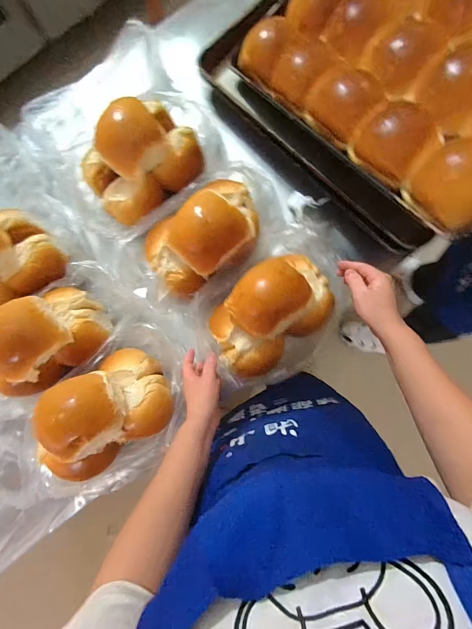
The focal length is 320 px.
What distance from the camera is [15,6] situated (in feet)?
4.464

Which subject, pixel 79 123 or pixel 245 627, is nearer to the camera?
pixel 245 627

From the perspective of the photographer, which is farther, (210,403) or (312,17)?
(312,17)

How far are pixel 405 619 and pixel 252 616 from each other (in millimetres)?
83

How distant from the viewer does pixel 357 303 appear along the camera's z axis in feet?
1.588

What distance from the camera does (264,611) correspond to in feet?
0.613

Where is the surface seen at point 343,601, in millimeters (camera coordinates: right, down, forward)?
(62, 166, 183)

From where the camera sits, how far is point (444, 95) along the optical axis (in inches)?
18.94

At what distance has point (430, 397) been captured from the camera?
409 mm

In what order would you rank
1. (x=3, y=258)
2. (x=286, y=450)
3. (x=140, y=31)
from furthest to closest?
(x=140, y=31) → (x=3, y=258) → (x=286, y=450)

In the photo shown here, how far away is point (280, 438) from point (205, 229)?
0.340 m

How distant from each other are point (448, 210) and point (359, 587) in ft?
1.501

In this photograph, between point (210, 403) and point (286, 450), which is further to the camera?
point (210, 403)

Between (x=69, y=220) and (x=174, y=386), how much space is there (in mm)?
417

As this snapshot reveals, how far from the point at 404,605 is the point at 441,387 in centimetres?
29.4

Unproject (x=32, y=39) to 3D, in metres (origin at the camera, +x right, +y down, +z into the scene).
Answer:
(-0.949, -1.279, 1.475)

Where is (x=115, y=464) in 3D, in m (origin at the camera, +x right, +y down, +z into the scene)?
(-0.222, 0.275, 0.581)

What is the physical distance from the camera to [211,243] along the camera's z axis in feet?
1.725

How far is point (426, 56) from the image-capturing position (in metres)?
0.508

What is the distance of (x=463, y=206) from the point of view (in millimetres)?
431

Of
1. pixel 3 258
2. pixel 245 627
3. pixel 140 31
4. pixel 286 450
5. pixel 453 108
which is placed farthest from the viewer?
pixel 140 31

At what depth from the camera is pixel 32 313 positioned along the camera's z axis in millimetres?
502

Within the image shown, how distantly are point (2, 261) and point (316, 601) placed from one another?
0.680m
